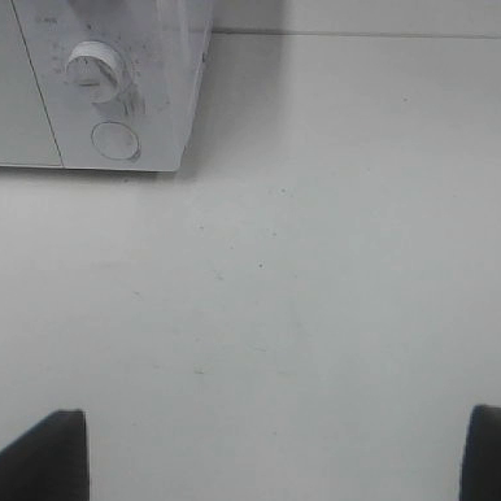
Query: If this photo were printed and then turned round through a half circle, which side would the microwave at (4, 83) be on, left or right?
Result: right
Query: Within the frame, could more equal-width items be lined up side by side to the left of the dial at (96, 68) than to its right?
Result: no
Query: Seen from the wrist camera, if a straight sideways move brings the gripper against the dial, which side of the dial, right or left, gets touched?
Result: right
